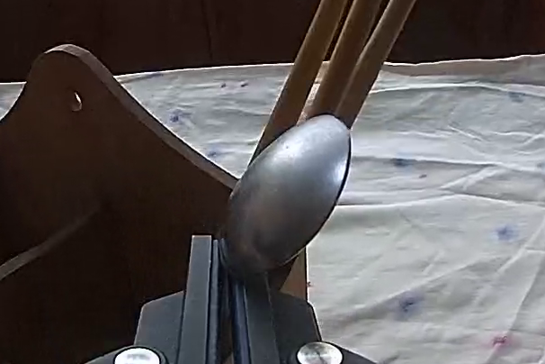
Input: Horizontally, relative to the wooden utensil holder seen at [93, 195], is the metal spoon seen at [287, 195] left or right in the picture?
Output: Right
Input: does moving the metal spoon seen at [287, 195] to the wooden utensil holder seen at [93, 195] mean bringing it closer to the camera or farther from the camera?
Output: Farther
Input: Does the metal spoon seen at [287, 195] span less than 3 cm in width? True or false?
Output: True
